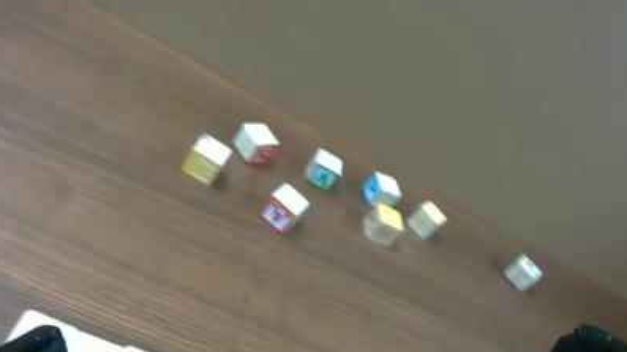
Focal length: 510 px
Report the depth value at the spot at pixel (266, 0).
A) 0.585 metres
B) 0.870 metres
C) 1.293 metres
A) 0.585 metres
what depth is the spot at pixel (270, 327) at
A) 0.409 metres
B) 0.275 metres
A) 0.409 metres
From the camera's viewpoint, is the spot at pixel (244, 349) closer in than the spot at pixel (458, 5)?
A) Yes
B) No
A) Yes
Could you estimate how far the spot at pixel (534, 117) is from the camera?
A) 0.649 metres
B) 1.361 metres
A) 0.649 metres
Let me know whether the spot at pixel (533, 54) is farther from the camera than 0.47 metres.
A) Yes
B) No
A) Yes
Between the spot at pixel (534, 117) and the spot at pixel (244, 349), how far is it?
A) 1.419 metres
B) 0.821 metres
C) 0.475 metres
C) 0.475 metres
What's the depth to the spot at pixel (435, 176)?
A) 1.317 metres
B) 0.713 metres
B) 0.713 metres
